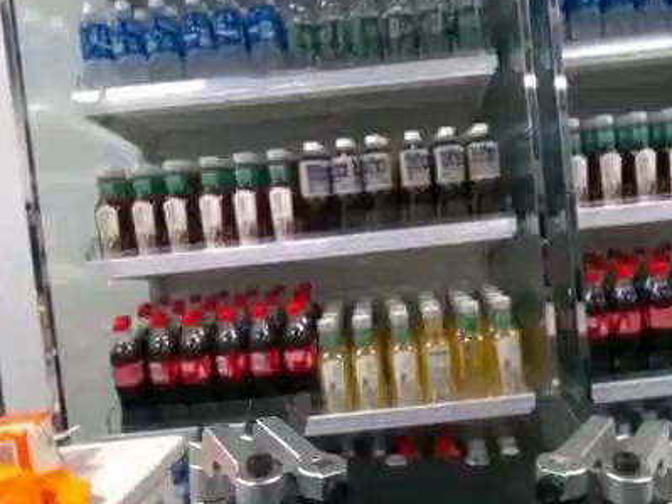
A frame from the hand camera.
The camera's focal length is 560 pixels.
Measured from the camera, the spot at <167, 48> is 1.238 metres away.
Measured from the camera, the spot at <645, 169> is 1.121 metres away.
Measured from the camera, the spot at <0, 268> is 1.841 metres away.
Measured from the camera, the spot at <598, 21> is 1.179 metres away.
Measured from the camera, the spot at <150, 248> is 1.218 metres away.
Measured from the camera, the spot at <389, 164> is 1.175 metres away.
